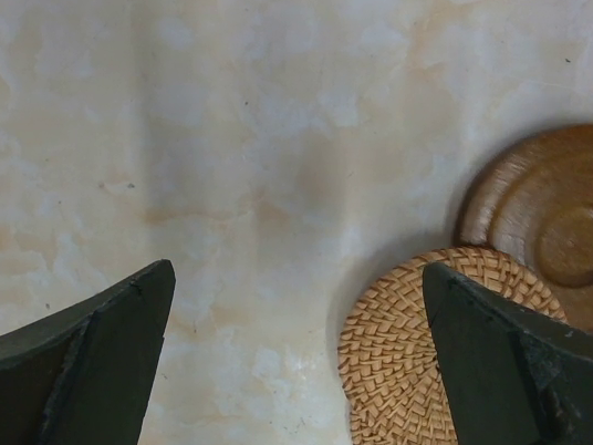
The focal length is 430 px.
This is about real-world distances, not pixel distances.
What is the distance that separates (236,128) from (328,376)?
0.132 m

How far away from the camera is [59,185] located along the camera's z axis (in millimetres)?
207

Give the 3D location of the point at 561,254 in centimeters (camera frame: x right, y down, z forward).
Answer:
(12.4, 1.5, 20.0)

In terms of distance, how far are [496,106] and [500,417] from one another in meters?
0.148

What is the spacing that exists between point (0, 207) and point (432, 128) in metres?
0.211

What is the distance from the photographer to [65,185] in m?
0.207

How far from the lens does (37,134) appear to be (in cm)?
20.3

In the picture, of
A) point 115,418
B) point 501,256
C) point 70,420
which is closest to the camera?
point 70,420

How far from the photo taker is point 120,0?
192mm

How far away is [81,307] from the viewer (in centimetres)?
10.3

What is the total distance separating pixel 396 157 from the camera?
0.661ft

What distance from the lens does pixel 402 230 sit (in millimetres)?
207

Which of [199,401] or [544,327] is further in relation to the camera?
[199,401]

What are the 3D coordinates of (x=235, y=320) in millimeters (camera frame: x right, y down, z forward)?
(-31, 49, 217)

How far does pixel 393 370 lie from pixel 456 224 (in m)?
0.075

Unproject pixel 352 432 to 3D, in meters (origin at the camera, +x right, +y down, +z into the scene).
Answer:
(0.028, 0.106, 0.219)

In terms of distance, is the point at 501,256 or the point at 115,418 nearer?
the point at 115,418

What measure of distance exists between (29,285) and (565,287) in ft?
0.859

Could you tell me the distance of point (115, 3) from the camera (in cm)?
19.2

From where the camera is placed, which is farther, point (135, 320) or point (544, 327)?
point (135, 320)

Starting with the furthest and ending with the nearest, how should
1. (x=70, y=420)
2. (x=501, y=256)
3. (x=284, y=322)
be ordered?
(x=284, y=322) → (x=501, y=256) → (x=70, y=420)

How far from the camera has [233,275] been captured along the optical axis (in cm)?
21.3

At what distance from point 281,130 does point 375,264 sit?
7.8 cm
